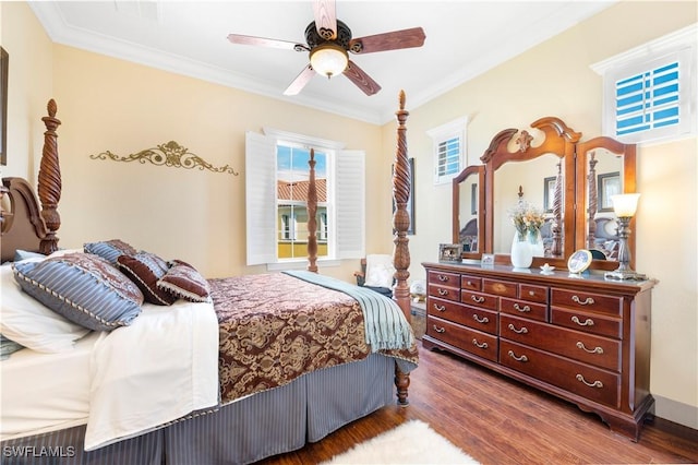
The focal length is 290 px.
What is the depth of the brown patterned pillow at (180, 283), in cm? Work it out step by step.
Endpoints: (165, 273), (210, 299)
Actual size ≈ 29.8 cm
Size in the image = sqrt((210 - 165)^2 + (299 - 273)^2) = 52 px
Distance from the camera = focal length * actual size / size in the image = 290 * 29.8 / 52 = 166.2 cm
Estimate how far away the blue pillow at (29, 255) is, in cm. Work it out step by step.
Endpoints: (14, 255), (44, 255)
Actual size ≈ 17.5 cm
Size in the image = 44 - 14 = 30 px
Distance from the camera = focal length * actual size / size in the image = 290 * 17.5 / 30 = 169.2 cm
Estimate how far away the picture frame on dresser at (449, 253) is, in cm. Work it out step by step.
Endpoints: (438, 252), (462, 252)
Actual size ≈ 25.3 cm
Size in the image = 462 - 438 = 24 px
Distance from the camera = focal length * actual size / size in the image = 290 * 25.3 / 24 = 305.7 cm
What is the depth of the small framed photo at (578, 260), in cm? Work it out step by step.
Endpoints: (567, 261), (591, 261)
Actual size ≈ 18.3 cm
Size in the image = 591 - 567 = 24 px
Distance from the camera = focal length * actual size / size in the image = 290 * 18.3 / 24 = 221.1 cm
